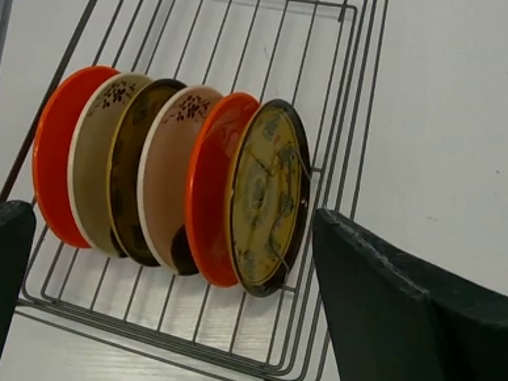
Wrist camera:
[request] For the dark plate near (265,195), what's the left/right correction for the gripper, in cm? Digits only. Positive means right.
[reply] +6.4
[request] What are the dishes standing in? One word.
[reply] Rack
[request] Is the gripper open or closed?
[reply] It is open
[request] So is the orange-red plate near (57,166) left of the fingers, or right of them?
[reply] left
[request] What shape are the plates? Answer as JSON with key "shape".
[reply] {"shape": "round"}
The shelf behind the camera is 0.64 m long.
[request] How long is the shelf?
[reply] 0.64 m
